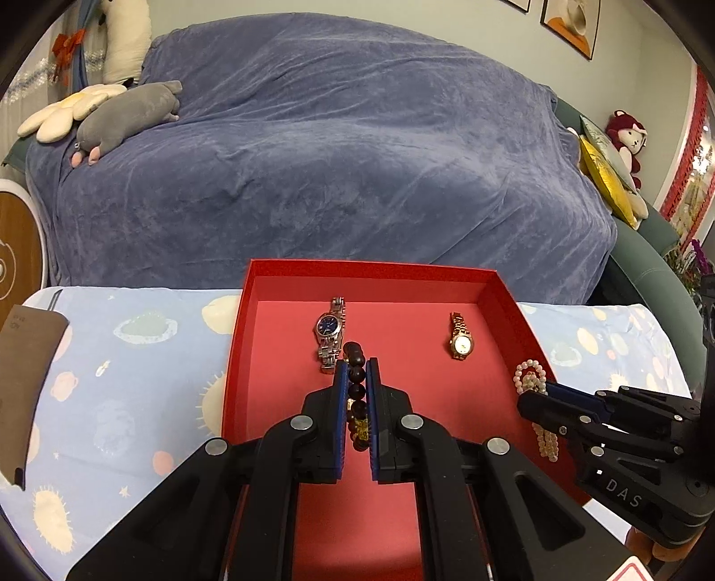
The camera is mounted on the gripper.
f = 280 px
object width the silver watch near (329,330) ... 24 millimetres
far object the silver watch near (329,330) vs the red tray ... The silver watch
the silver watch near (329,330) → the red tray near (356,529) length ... 156 millimetres
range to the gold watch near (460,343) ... 236 millimetres
